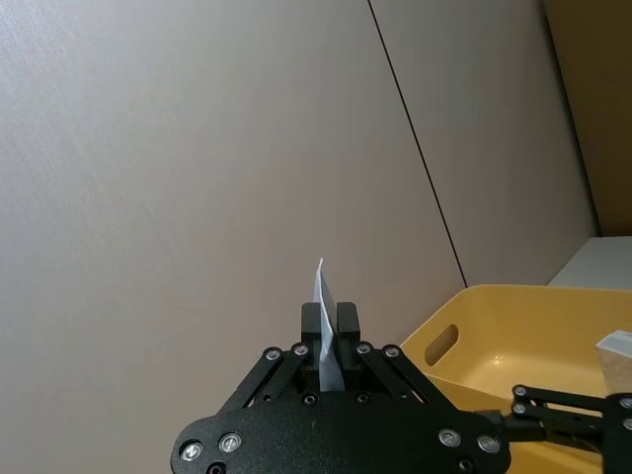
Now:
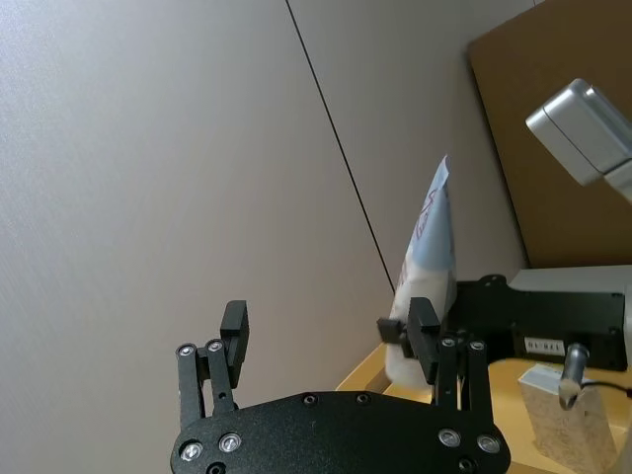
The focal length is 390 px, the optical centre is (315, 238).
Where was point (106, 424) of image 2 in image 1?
[186, 367]
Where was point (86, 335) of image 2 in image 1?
[166, 284]
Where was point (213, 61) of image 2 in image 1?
[278, 16]
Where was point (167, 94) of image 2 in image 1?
[235, 50]
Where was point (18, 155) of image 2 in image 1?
[103, 112]
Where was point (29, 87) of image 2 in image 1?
[110, 45]
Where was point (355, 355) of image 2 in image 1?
[416, 318]
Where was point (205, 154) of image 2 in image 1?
[272, 111]
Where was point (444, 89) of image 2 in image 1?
[513, 42]
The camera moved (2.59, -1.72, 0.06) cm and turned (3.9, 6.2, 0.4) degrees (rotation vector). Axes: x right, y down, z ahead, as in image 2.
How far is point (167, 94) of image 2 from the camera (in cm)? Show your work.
Same point in image 1: (235, 50)
Lens distortion: small
With the camera's turn undone = (235, 50) rotated by (-3.9, -6.2, -0.4) degrees = (192, 78)
Disparity in x = 192 − 167 = 25 px
Pixels from centre = 192 − 315 = -123 px
Depth = (focal length × move right − pixels from centre × move ahead) / disparity = (390 × 2.59 − (-123) × 0.06) / 25 = (1010.1 − (-7.38)) / 25 = 1017.48 / 25 = 40.7 cm
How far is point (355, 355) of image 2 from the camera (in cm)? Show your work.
Same point in image 1: (416, 318)
Lens distortion: small
With the camera's turn undone = (416, 318) rotated by (-3.9, -6.2, -0.4) degrees = (374, 343)
Disparity in x = 374 − 355 = 19 px
Pixels from centre = 374 − 315 = 59 px
Depth = (focal length × move right − pixels from centre × move ahead) / disparity = (390 × 2.59 − 59 × 0.06) / 19 = (1010.1 − 3.54) / 19 = 1006.56 / 19 = 53.0 cm
